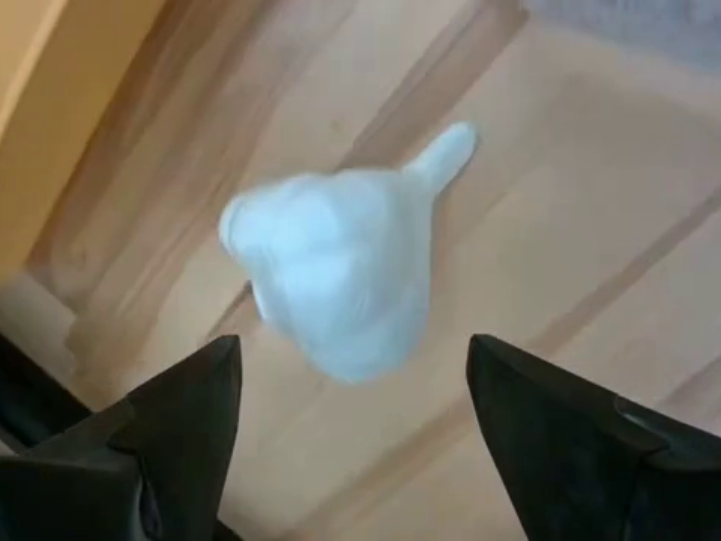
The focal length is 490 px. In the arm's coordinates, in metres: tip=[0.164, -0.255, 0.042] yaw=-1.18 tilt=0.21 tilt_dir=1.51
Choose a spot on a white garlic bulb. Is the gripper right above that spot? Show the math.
White garlic bulb: pixel (343, 271)
Spot straight below the gripper: (372, 292)
Error right in the image ≈ -0.003 m
Error up in the image ≈ 0.020 m
Image right, in the arm's axes = (cos(yaw), sin(yaw)) = (cos(-1.18), sin(-1.18)) = (0.381, -0.925)
Image up, in the arm's axes = (-sin(yaw), cos(yaw)) = (0.925, 0.381)
Move = error right · image right + error up · image up = -0.003 · (0.381, -0.925) + 0.020 · (0.925, 0.381) = (0.017, 0.010) m
New position = tip + move = (0.164, -0.255) + (0.017, 0.010) = (0.181, -0.245) m
Distance to move = √(0.017² + 0.010²) = 0.01972 m
Lined up (within 0.02 m)? 0.01972 < 0.02, so yes
